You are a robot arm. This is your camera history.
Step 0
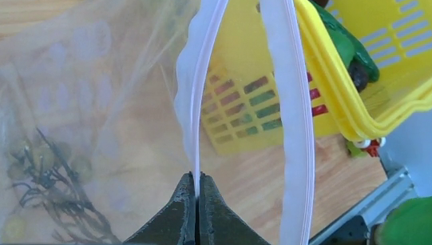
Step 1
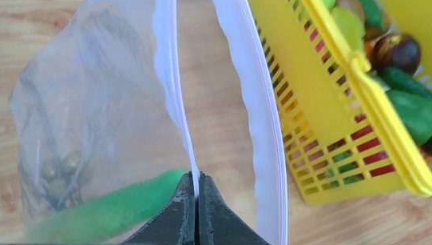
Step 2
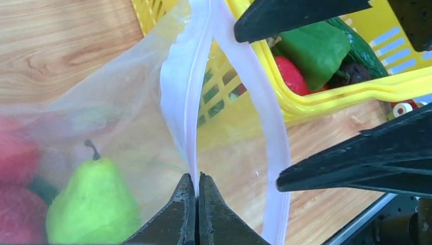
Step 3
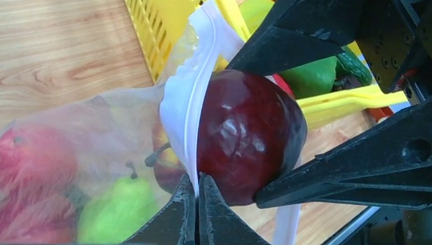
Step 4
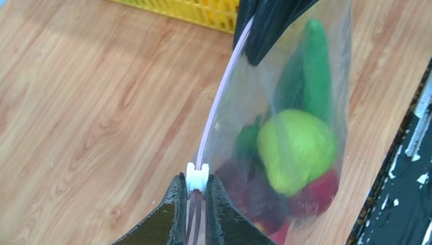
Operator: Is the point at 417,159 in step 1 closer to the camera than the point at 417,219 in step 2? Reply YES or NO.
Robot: YES
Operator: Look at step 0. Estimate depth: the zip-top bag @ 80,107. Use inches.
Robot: Approx. 14.9 in
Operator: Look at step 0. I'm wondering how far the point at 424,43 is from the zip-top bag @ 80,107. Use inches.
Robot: Approx. 18.2 in
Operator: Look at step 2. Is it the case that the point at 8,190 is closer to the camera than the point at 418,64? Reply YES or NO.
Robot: YES
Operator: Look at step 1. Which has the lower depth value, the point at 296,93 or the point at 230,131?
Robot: The point at 296,93
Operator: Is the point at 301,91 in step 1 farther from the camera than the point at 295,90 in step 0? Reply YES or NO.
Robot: YES
